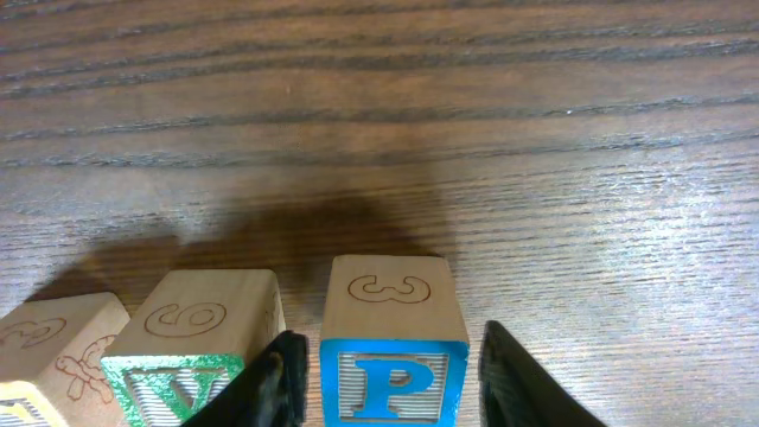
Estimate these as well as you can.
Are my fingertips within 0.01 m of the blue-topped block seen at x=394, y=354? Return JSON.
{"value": false}
